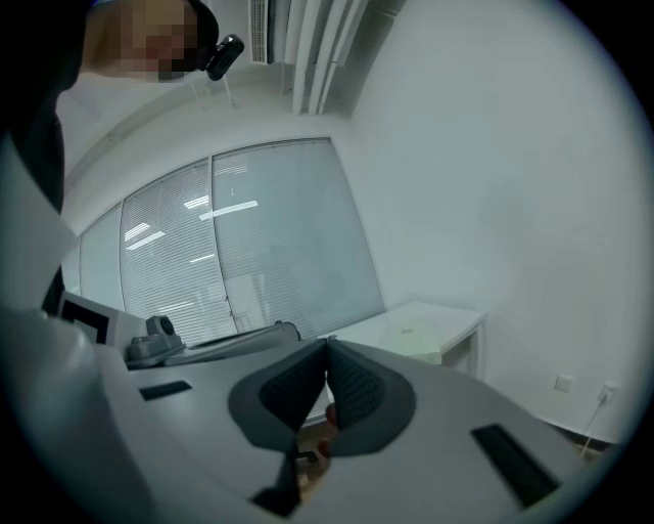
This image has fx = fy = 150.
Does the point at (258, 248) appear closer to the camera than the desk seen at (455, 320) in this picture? Nope
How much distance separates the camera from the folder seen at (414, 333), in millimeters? 608
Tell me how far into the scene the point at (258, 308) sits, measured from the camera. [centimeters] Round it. 97
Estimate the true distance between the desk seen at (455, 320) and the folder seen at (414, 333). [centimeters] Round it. 26
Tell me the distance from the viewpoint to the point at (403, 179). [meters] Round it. 0.95
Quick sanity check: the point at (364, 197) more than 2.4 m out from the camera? Nope
